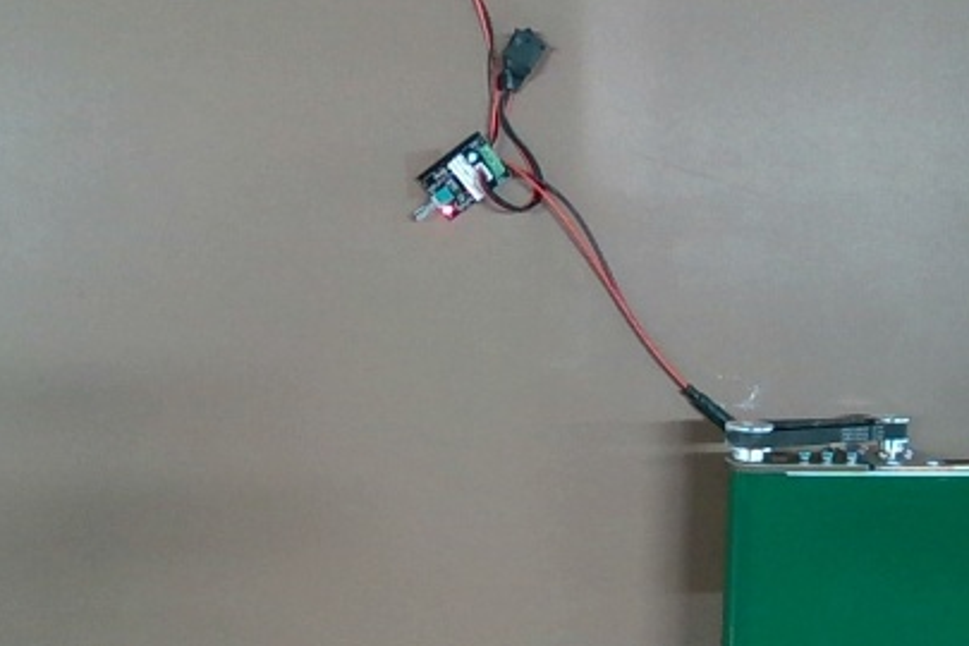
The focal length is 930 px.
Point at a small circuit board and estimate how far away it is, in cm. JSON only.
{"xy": [460, 180], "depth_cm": 58.6}
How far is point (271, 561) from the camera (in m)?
0.62
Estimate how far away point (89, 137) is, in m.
0.59
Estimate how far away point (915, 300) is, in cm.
60.8
